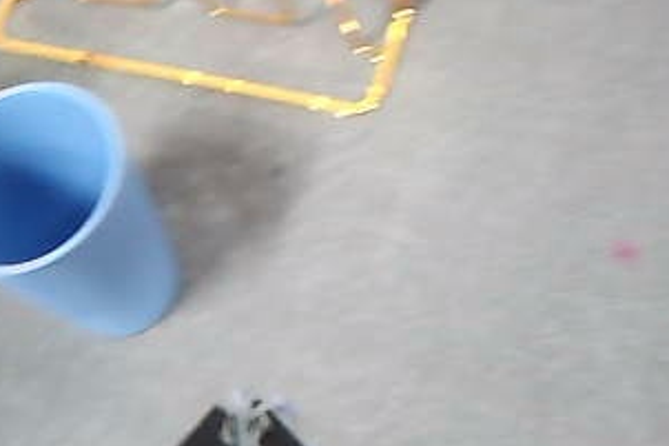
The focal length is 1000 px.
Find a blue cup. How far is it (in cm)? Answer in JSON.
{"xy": [34, 200], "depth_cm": 44.6}
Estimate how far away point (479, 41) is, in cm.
47.6
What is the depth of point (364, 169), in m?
0.46
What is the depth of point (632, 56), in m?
0.45
